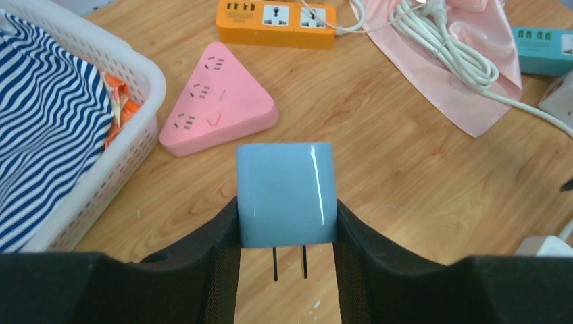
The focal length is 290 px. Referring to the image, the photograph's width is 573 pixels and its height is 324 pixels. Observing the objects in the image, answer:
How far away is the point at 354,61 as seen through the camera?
1.324 ft

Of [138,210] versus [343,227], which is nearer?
[343,227]

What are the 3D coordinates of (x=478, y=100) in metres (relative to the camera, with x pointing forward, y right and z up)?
(0.388, 0.251, 0.086)

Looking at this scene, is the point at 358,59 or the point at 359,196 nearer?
the point at 359,196

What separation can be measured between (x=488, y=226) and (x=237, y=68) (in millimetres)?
347

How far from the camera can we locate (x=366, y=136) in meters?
0.37

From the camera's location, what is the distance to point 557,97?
0.36m

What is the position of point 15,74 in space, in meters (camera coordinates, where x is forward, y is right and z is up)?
(0.313, -0.299, 0.098)

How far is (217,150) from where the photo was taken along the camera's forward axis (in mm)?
353

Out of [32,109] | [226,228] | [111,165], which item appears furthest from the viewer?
[32,109]

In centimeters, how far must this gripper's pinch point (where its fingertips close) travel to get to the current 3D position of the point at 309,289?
19.4

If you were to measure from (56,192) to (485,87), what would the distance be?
1.658 ft

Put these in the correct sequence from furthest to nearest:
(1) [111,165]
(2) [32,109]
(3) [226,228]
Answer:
1. (2) [32,109]
2. (1) [111,165]
3. (3) [226,228]

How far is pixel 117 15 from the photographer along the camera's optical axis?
414 mm

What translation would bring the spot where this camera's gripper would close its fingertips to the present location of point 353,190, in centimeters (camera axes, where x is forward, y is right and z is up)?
(19.4, 7.3, -1.2)

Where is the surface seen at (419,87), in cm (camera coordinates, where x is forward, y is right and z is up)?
(39.2, 17.2, 10.5)

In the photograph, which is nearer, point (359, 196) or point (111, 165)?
point (111, 165)

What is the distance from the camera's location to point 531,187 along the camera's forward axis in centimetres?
35.3

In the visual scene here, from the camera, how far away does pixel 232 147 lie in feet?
1.16

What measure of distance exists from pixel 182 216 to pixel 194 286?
281 millimetres

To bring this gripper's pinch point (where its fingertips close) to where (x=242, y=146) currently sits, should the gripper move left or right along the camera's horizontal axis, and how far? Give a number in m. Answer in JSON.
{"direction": "left", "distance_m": 0.019}

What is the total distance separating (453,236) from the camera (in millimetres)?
330

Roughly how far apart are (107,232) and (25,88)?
0.596 ft

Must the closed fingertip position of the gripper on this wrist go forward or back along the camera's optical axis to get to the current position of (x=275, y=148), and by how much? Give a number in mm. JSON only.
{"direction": "back", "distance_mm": 32}

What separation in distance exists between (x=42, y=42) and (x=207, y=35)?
186 millimetres

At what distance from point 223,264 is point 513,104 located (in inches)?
17.58

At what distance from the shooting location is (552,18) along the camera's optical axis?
1.455ft
